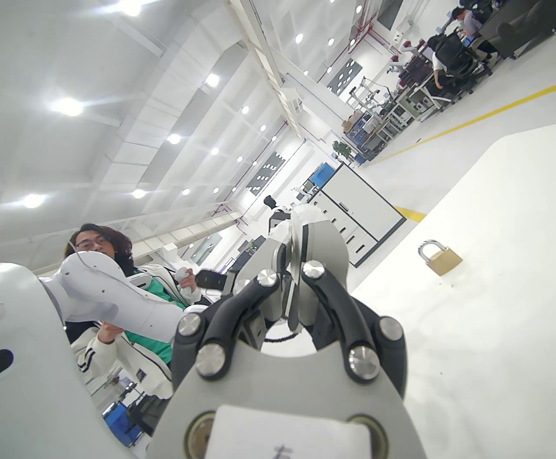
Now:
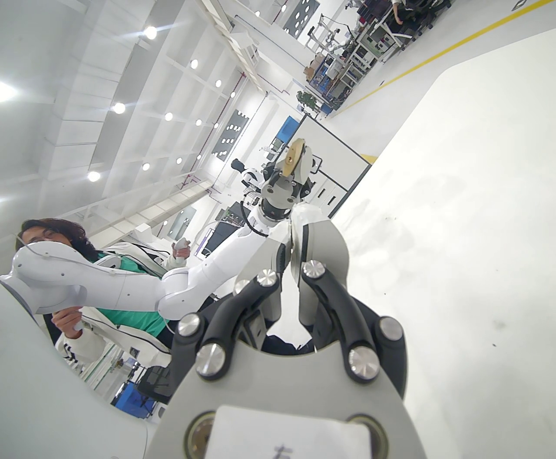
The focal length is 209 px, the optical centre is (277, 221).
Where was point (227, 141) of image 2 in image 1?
[262, 178]
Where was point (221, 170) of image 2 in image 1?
[252, 204]
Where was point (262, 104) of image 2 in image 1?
[299, 149]
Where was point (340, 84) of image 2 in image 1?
[375, 138]
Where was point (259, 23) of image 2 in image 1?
[306, 81]
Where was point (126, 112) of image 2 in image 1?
[180, 143]
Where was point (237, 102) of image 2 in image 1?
[277, 145]
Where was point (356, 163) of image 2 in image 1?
[389, 214]
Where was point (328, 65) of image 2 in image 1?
[366, 120]
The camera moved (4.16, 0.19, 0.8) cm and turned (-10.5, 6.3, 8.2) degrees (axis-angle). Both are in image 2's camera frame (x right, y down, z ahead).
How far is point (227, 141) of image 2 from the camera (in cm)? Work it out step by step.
Same point in image 1: (262, 178)
Lens distortion: small
Without the rotation = (262, 178) rotated by (10.5, -6.3, -8.2) degrees = (228, 140)
Disparity in x = 228 - 227 = 1 px, too small to triangulate
Estimated depth ≈ 628.2 cm
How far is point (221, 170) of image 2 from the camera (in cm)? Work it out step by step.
Same point in image 1: (252, 204)
Lens distortion: small
Without the rotation = (252, 204) rotated by (10.5, -6.3, -8.2) degrees = (222, 169)
Disparity in x = 222 - 221 = 1 px, too small to triangulate
Estimated depth ≈ 618.7 cm
